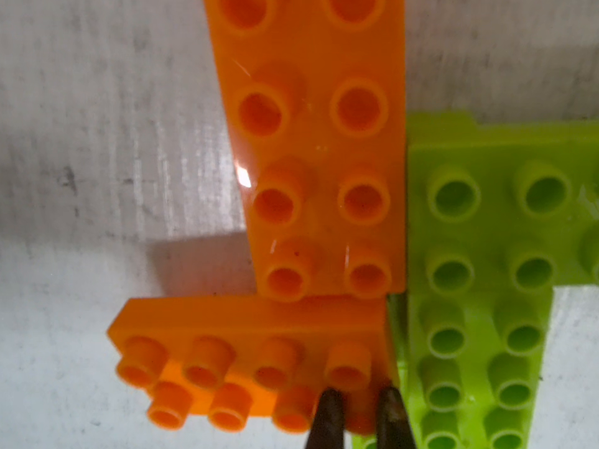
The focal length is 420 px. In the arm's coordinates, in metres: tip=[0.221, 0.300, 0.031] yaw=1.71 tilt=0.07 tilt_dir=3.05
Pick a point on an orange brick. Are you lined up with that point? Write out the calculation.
Orange brick: at (278, 74)
Spot straight below the gripper: (356, 417)
Gap right in the image ≈ -0.013 m
Gap up in the image ≈ 0.072 m
Image right, in the arm's axes = (cos(yaw), sin(yaw)) = (cos(1.71), sin(1.71)) = (-0.139, 0.990)
Image up, in the arm's axes = (-sin(yaw), cos(yaw)) = (-0.990, -0.139)
Move = gap right × image right + gap up × image up = -0.013 × (-0.139, 0.990) + 0.072 × (-0.990, -0.139) = (-0.069, -0.023) m
Target = tip + move = (0.221, 0.300) + (-0.069, -0.023) = (0.152, 0.277) m
Length of the move = √((-0.069)² + (-0.023)²) = 0.073 m
Lined up (within 0.02 m)? 0.073 ≥ 0.02, so no
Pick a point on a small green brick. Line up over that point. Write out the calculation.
Small green brick: at (540, 207)
Spot straight below the gripper: (356, 417)
Gap right in the image ≈ 0.032 m
Gap up in the image ≈ 0.050 m
Image right, in the arm's axes = (cos(yaw), sin(yaw)) = (cos(1.71), sin(1.71)) = (-0.139, 0.990)
Image up, in the arm's axes = (-sin(yaw), cos(yaw)) = (-0.990, -0.139)
Move = gap right × image right + gap up × image up = 0.032 × (-0.139, 0.990) + 0.050 × (-0.990, -0.139) = (-0.054, 0.025) m
Target = tip + move = (0.221, 0.300) + (-0.054, 0.025) = (0.167, 0.325) m
Length of the move = √((-0.054)² + 0.025²) = 0.060 m
Lined up to begin with (within 0.02 m)? 0.060 ≥ 0.02, so no
